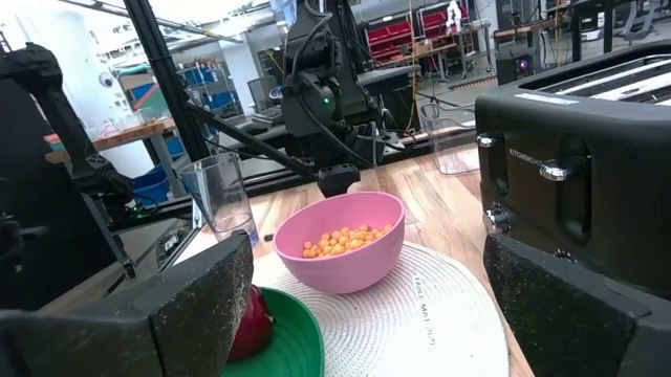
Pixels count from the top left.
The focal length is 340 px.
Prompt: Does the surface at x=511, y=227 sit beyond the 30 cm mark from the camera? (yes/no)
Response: yes

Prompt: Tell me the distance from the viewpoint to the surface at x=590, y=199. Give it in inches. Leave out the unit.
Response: 9.5

